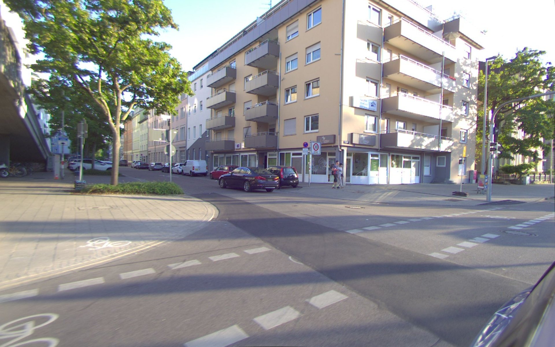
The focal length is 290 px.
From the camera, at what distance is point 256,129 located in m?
30.2

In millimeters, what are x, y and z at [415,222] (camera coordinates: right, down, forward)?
(3963, 1400, 8037)

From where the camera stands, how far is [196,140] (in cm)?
4496

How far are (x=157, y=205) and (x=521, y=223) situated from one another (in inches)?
454

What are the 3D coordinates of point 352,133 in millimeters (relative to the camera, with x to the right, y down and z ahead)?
(5805, -2625, 21131)

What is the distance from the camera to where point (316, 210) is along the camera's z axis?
999cm

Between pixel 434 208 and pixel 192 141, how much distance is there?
40531 mm

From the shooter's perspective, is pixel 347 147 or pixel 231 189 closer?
pixel 231 189

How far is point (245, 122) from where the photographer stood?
32.1m

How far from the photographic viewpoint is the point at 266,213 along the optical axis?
31.1ft

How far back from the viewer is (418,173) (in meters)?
26.7

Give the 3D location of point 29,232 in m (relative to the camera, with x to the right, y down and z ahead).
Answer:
(-5.34, 1.30, 6.27)

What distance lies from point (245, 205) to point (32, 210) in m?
6.59

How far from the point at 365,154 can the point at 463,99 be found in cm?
1256

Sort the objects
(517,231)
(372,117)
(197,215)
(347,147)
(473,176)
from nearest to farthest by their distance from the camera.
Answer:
(517,231) < (197,215) < (347,147) < (372,117) < (473,176)

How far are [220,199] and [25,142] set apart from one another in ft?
69.2

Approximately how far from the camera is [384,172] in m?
24.2

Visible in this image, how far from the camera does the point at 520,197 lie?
55.0ft

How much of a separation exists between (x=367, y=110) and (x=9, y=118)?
23520 millimetres

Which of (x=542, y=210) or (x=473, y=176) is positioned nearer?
(x=542, y=210)

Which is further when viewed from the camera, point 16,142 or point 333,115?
point 16,142

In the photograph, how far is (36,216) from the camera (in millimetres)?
7765

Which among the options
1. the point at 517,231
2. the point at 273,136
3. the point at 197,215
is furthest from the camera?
the point at 273,136
